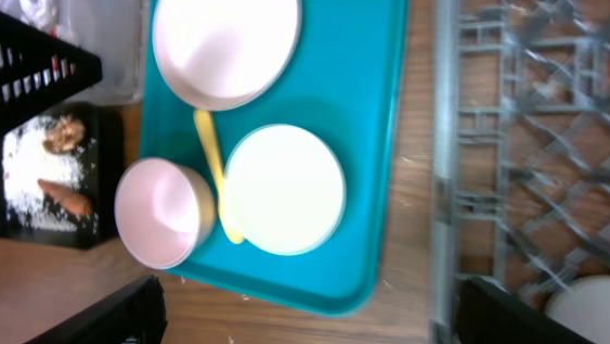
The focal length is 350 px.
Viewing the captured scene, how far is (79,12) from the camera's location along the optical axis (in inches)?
19.24

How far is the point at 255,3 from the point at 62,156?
0.36 m

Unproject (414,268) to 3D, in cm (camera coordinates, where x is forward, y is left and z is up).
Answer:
(33.1, -10.3, -9.1)

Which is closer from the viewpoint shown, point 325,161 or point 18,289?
point 325,161

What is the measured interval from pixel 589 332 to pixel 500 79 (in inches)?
7.88

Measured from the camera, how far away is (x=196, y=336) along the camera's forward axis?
434mm

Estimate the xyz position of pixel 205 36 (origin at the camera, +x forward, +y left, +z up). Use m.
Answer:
(0.404, 0.115, 0.157)

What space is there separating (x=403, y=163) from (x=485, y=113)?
8.2 centimetres

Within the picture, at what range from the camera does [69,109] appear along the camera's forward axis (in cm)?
48.4

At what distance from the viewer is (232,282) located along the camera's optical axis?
39.6 centimetres

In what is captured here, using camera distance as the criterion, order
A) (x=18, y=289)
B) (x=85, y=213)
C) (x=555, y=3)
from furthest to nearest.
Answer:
(x=18, y=289), (x=85, y=213), (x=555, y=3)

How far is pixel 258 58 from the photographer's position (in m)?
0.38

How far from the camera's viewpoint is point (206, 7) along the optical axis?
0.40 m

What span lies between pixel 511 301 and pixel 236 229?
336 millimetres

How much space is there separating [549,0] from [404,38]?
11.4cm

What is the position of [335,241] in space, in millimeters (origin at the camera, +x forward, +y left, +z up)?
(358, -31, -70)

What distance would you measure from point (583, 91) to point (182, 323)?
1.569 feet

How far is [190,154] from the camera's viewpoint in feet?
1.39

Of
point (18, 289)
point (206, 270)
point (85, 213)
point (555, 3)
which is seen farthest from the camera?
point (18, 289)

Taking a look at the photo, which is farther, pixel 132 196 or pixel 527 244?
pixel 132 196

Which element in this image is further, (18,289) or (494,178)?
(18,289)

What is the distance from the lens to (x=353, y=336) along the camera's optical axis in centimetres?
35.7

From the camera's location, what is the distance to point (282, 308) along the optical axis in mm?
387
